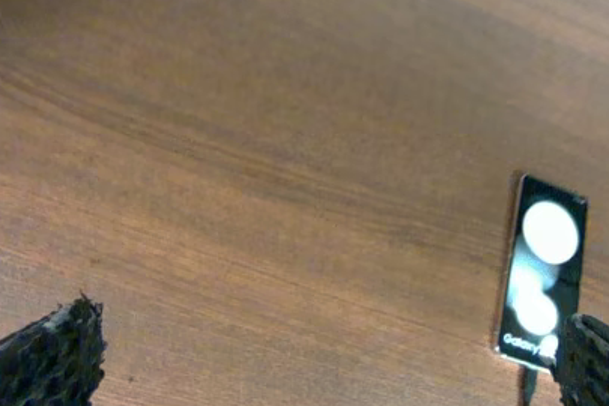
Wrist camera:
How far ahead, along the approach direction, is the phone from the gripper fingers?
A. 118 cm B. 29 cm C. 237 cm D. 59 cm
B.
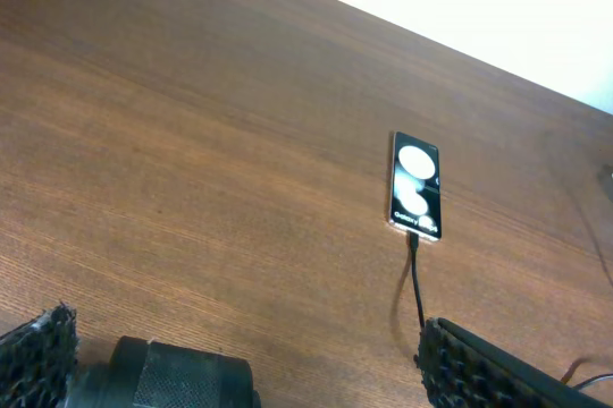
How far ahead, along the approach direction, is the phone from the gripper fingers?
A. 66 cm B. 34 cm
B.
